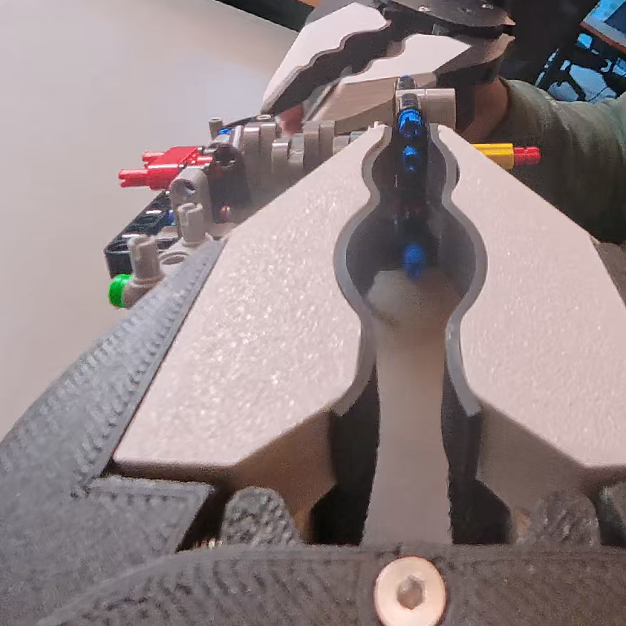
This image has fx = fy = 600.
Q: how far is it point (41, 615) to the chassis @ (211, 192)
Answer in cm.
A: approx. 11.1 cm
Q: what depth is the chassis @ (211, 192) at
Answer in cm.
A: approx. 15.8 cm
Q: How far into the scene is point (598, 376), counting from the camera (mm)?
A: approx. 73 mm
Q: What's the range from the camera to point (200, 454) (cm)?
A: approx. 7.3 cm
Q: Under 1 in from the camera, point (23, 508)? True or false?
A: false
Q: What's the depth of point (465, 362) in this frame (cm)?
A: approx. 7.6 cm
